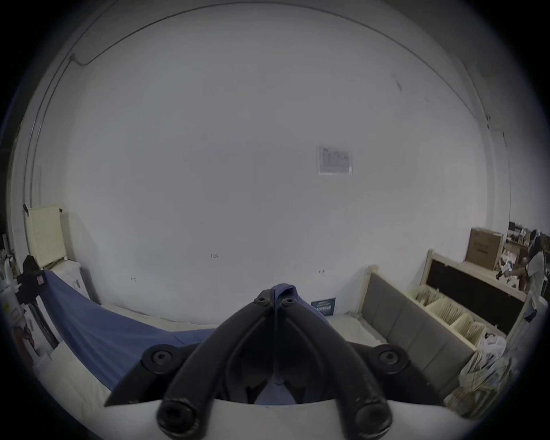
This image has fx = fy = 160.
Operator: Need the closer of the spot at pixel (305,89) and the spot at pixel (378,240) to the camera.
Robot: The spot at pixel (305,89).
Operator: Does the camera see the spot at pixel (355,138) at a greater distance than the spot at pixel (288,338)? True or false?
Robot: True.
Operator: is the spot at pixel (164,143) further away than 31 centimeters from cam
True or false?
Robot: True.
Operator: Measure the straight-line distance from the spot at pixel (288,338) to the spot at pixel (355,138).
Robot: 104.8 centimeters.
Operator: Say the depth of the spot at pixel (149,237).
Robot: 76.7 centimeters.
Operator: Estimate the camera's range to the spot at pixel (184,211).
Robot: 77.7 centimeters.
Operator: If I drew a straight line from the spot at pixel (149,237) to the spot at pixel (164,143), how long would it be?
Robot: 54.2 centimeters.
